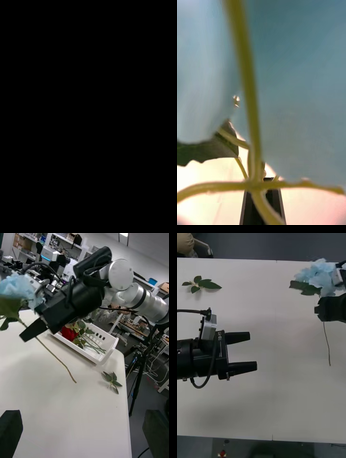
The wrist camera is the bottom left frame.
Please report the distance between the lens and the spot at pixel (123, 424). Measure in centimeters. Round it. Around 45 cm
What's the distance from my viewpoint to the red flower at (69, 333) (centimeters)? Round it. Around 73 cm
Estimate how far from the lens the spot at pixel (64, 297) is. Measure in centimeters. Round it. Around 28 cm
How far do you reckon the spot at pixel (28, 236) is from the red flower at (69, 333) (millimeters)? Around 6757 mm
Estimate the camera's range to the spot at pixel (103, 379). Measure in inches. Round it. Around 25 in
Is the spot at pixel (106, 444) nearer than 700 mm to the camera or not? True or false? True
